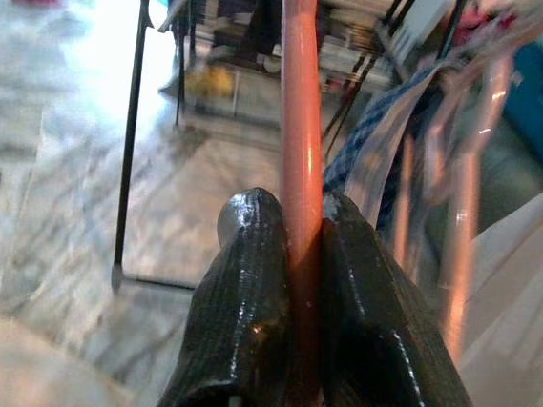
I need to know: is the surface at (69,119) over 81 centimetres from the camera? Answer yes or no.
yes
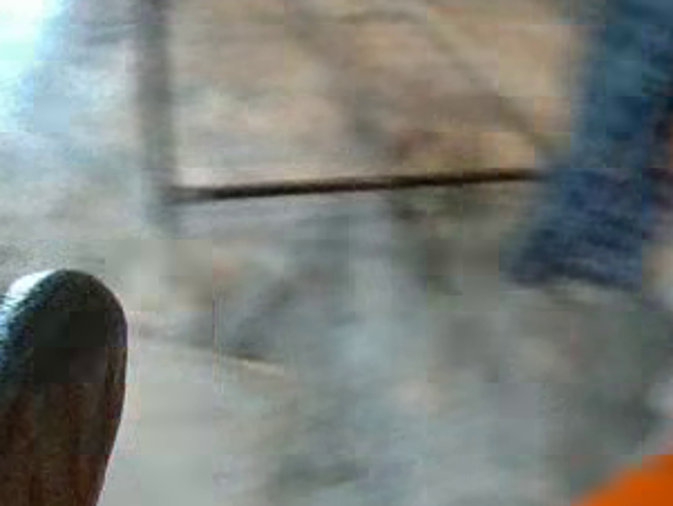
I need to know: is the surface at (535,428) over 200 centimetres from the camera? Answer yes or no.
no
